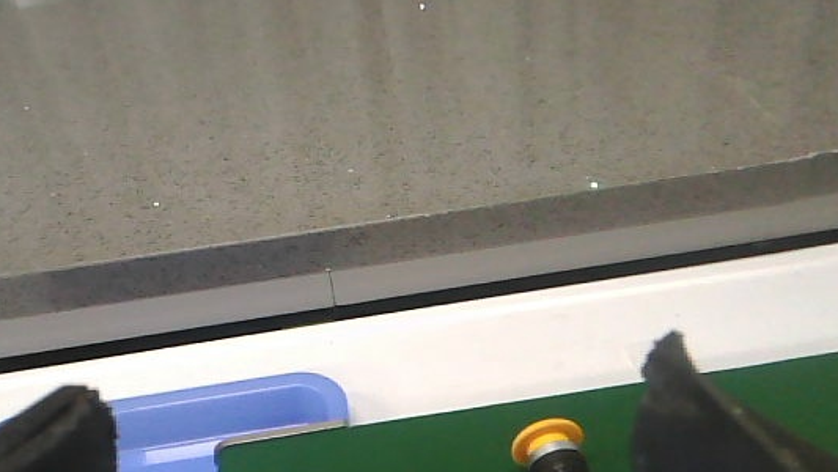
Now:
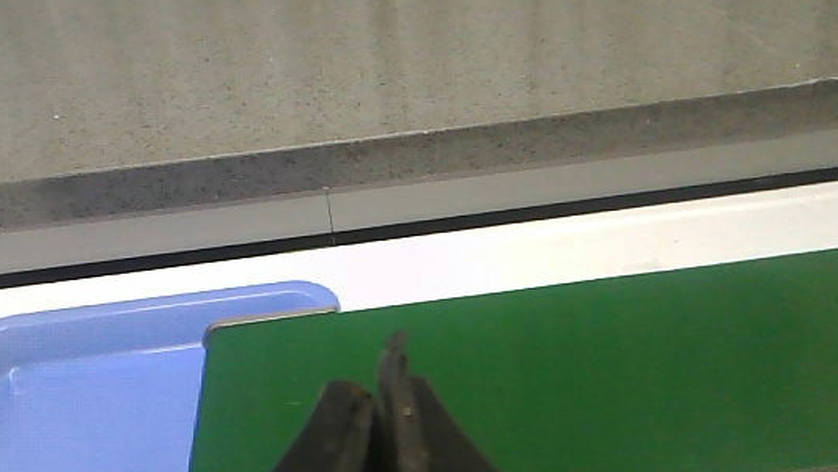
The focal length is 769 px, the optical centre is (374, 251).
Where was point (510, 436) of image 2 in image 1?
out of view
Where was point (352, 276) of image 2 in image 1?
[358, 361]
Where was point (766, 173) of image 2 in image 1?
[765, 238]
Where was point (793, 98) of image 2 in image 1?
[792, 171]
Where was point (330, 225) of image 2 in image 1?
[333, 300]
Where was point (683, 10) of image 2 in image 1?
[679, 63]
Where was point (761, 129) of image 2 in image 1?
[761, 201]
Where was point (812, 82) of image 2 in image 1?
[811, 156]
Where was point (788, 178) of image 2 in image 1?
[787, 242]
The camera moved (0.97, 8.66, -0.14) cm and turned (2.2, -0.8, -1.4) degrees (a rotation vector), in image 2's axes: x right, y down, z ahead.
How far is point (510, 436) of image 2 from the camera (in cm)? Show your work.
In image 1: out of view, so can't triangulate
Estimated depth ≈ 36.7 cm
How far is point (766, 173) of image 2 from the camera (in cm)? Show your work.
In image 1: (765, 238)
Lens distortion: small
Corrected for the turn = (765, 238) rotated by (-2.2, 0.8, 1.4) degrees = (779, 277)
Parallax in y = 277 − 173 = 104 px
Pixels from centre = 277 − 251 = 26 px
Depth = (focal length × move down − pixels from centre × move ahead) / parallax = (769 × 8.66 − 26 × (-0.14)) / 104 = (6659.54 − (-3.64)) / 104 = 6663.18 / 104 = 64.1 cm
